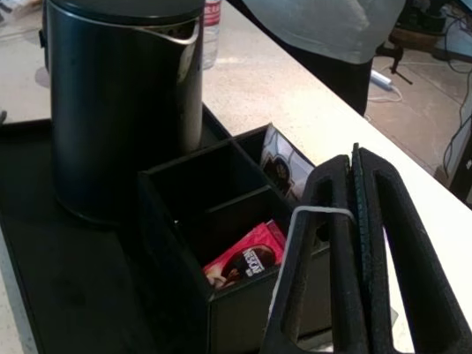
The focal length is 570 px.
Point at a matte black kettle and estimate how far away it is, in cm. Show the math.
Location: (121, 9)
Opposite edges: (51, 92), (200, 94)
Apparent span = √((200 − 51)² + (94 − 92)²) = 149 px
Real span ≈ 11.6 cm
Distance from the camera = focal length × real span ÷ apparent span = 570 × 11.6 ÷ 149 = 44.4 cm
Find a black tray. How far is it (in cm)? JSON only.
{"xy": [121, 342], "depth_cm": 39.7}
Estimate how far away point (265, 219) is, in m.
0.44
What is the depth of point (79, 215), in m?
0.49
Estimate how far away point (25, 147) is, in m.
0.57
